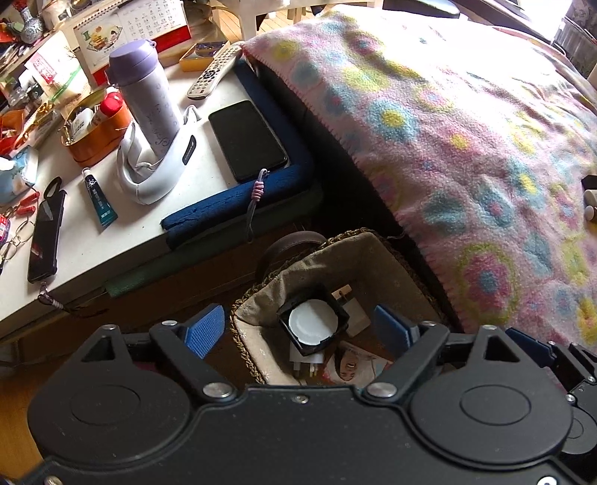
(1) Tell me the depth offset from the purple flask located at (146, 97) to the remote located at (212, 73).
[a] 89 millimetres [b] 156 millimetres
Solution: [b] 156 millimetres
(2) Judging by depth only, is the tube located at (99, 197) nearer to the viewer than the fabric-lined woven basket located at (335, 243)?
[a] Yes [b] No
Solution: [b] No
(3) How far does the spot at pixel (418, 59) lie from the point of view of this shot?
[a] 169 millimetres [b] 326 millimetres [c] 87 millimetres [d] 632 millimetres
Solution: [b] 326 millimetres
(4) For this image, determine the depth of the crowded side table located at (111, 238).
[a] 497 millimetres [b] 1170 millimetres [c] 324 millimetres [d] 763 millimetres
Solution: [c] 324 millimetres
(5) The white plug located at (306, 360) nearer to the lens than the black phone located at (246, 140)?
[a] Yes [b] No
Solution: [a] Yes
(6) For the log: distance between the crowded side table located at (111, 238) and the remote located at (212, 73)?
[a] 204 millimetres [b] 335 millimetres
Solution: [b] 335 millimetres
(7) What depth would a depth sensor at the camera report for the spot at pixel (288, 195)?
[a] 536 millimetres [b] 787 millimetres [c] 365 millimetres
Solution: [c] 365 millimetres
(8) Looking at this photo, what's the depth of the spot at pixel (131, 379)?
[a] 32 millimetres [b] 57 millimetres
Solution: [b] 57 millimetres
